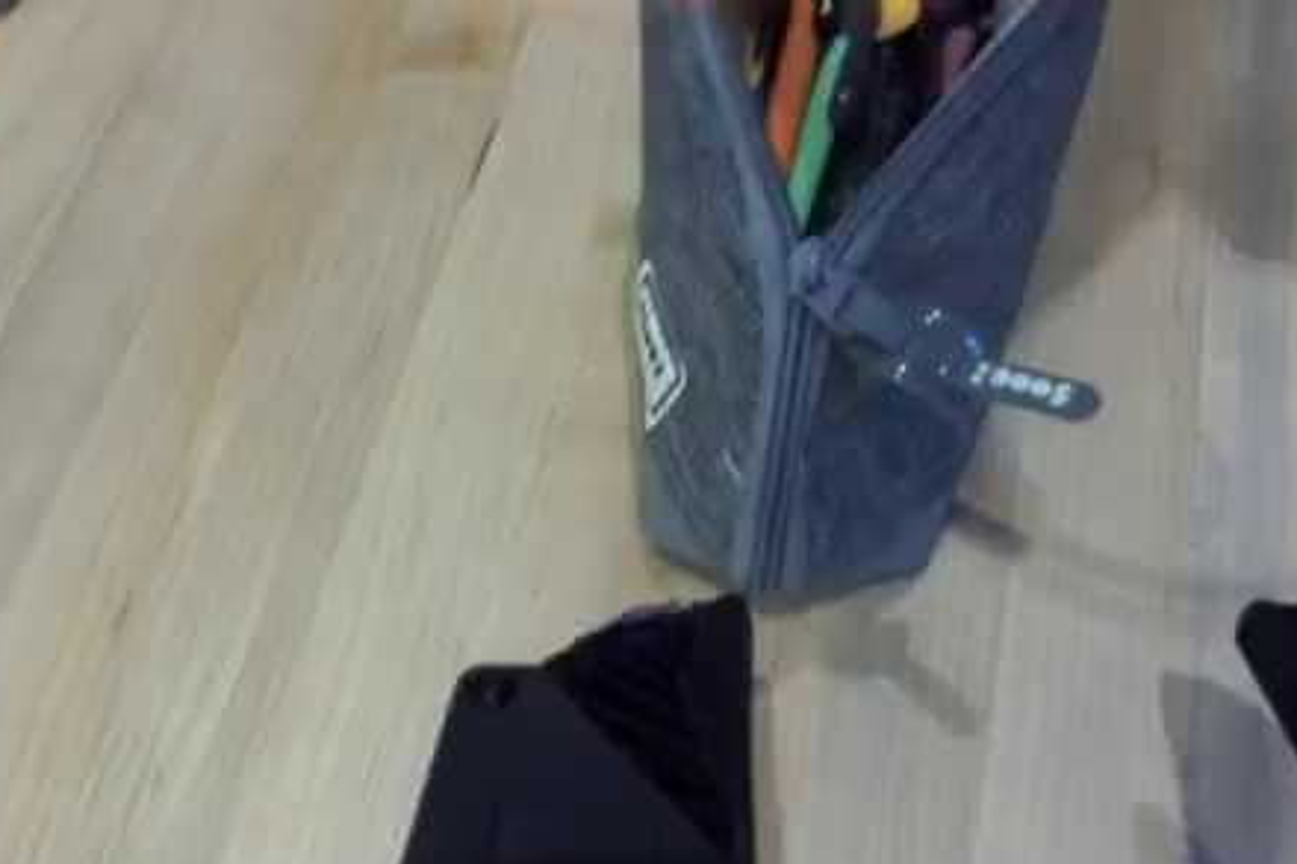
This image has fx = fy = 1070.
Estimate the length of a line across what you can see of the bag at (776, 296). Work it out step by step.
Actual size ~ 9.5 cm
Edges: (632, 294), (1021, 300)
Size in pixels = sqrt((1021 - 632)**2 + (300 - 294)**2) = 389 px
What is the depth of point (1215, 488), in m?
0.281
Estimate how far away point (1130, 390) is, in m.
0.295
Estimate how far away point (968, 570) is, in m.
0.279
